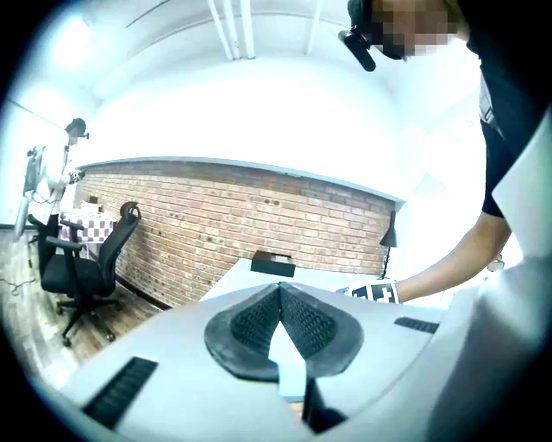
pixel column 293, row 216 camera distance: 94.0 centimeters
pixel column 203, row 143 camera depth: 81.8 centimeters
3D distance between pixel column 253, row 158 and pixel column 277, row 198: 32.5 centimeters
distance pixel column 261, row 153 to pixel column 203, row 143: 46.2 centimeters
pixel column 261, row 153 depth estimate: 82.1 centimeters
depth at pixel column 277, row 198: 94.3 centimeters
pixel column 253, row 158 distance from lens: 81.8 centimeters
